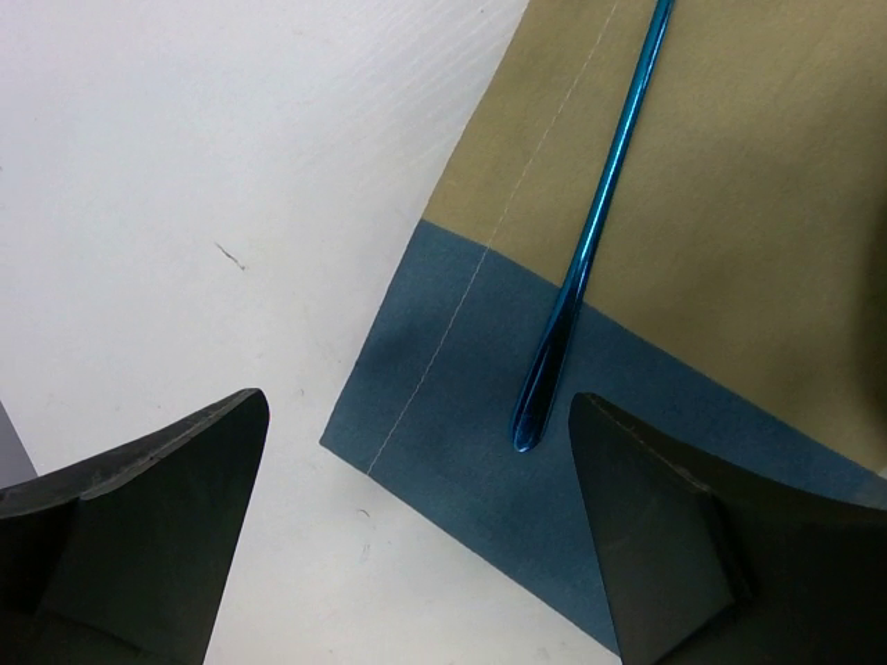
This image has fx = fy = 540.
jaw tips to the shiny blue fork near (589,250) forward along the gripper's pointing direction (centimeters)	4.0
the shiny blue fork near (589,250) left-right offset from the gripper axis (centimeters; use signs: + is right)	5.0
